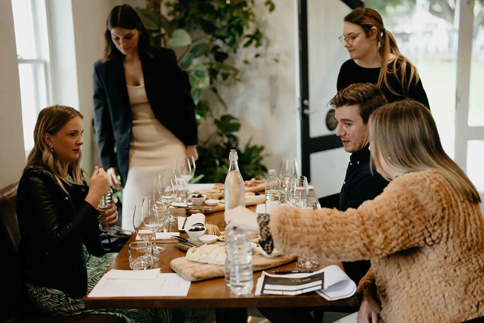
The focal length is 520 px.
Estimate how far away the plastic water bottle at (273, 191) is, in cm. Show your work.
Edge pixels: (271, 169), (271, 211)
Physical size ~ 18.9 cm
Size in the image = 211 - 169 = 42 px
Distance = focal length * physical size / size in the image = 520 * 18.9 / 42 = 234.0 cm
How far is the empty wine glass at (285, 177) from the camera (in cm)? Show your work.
Edge pixels: (288, 158), (288, 202)
Physical size ~ 21.9 cm
Size in the image = 202 - 158 = 44 px
Distance = focal length * physical size / size in the image = 520 * 21.9 / 44 = 258.8 cm
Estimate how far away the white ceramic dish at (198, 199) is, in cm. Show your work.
Edge pixels: (190, 198), (206, 198)
Physical size ~ 7.8 cm
Size in the image = 206 - 190 = 16 px
Distance = focal length * physical size / size in the image = 520 * 7.8 / 16 = 253.5 cm
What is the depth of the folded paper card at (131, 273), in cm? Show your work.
Edge pixels: (104, 275), (160, 273)
Physical size ~ 17.7 cm
Size in the image = sqrt((160 - 104)**2 + (275 - 273)**2) = 56 px
Distance = focal length * physical size / size in the image = 520 * 17.7 / 56 = 164.4 cm
